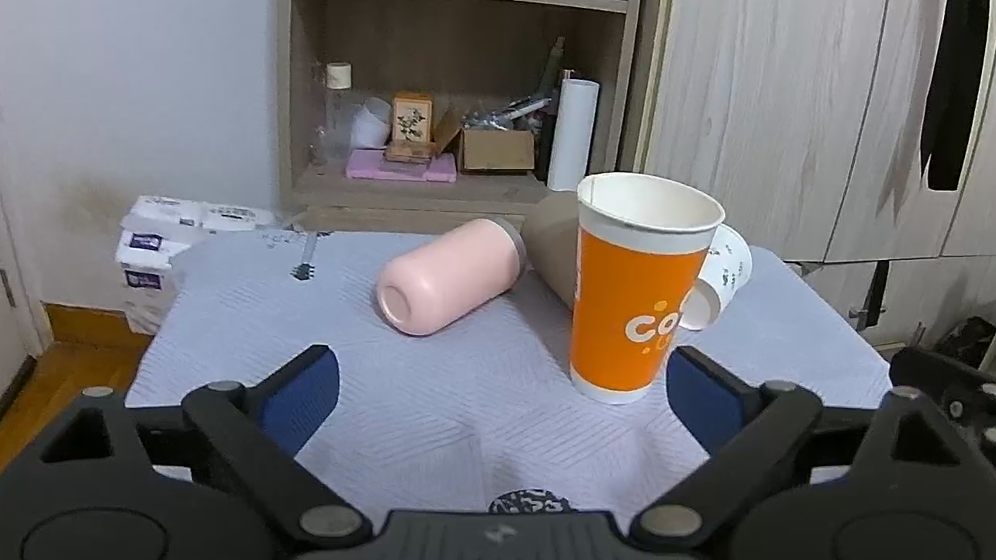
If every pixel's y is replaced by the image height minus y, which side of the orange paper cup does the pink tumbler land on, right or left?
left
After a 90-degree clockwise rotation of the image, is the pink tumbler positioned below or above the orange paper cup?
above
